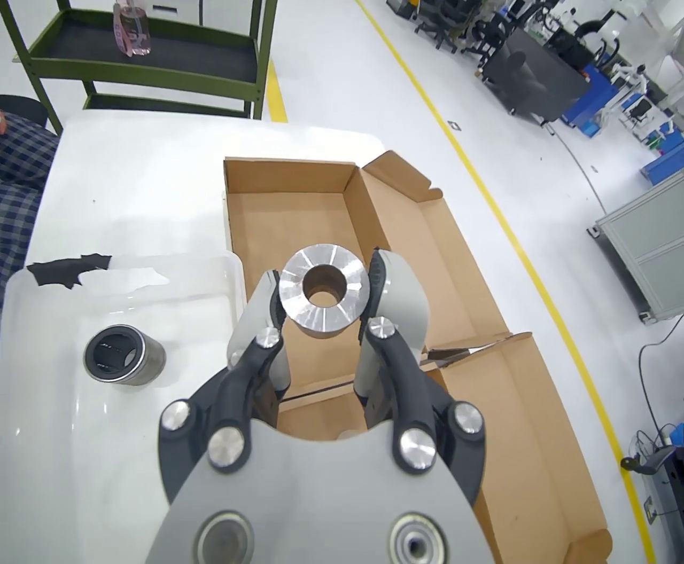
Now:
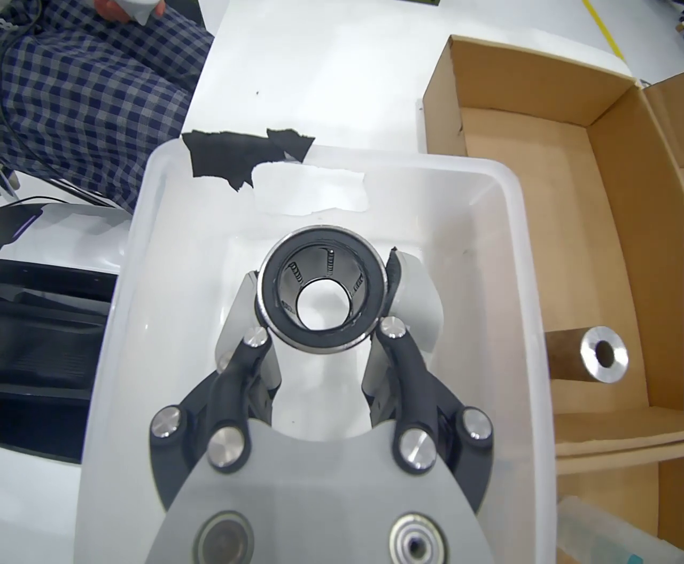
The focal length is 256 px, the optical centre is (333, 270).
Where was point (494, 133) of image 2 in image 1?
[276, 208]
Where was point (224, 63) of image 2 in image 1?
[63, 178]
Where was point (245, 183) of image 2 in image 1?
[75, 284]
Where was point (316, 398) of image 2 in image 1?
[158, 413]
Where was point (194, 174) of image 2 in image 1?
[39, 284]
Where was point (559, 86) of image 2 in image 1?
[309, 175]
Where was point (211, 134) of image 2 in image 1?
[45, 263]
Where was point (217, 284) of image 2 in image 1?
[72, 352]
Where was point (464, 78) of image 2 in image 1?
[245, 179]
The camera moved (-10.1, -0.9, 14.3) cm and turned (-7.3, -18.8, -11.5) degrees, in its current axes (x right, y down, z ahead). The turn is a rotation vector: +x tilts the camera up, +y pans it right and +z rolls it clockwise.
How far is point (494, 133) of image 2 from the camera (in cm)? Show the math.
Match in image 1: (276, 208)
Lens distortion: too large to triangulate
Depth by eye ≈ 25.7 cm
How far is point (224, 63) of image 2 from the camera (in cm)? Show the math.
Match in image 1: (63, 178)
Lens distortion: too large to triangulate
Depth by eye ≈ 27.4 cm
